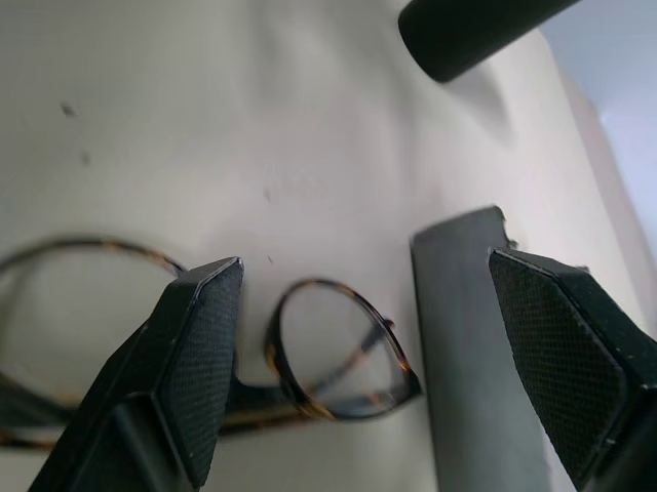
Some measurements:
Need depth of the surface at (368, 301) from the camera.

I'd estimate 14.4 centimetres.

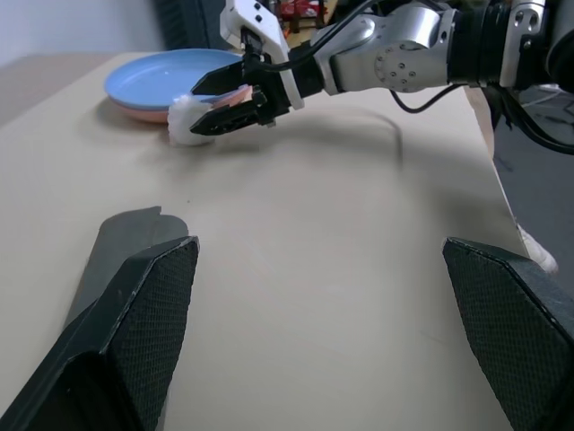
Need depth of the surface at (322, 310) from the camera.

I'd estimate 22.9 centimetres.

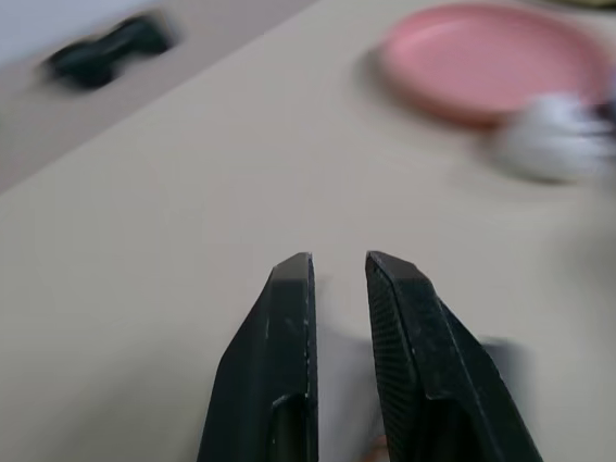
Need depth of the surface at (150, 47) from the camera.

I'd estimate 46.8 centimetres.

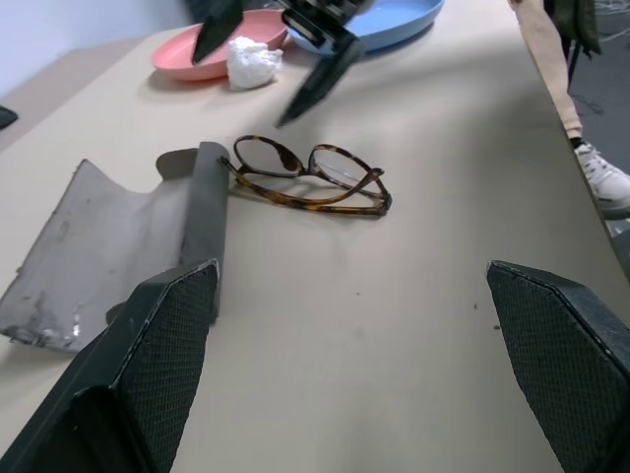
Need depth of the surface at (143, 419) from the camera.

I'd estimate 6.2 centimetres.

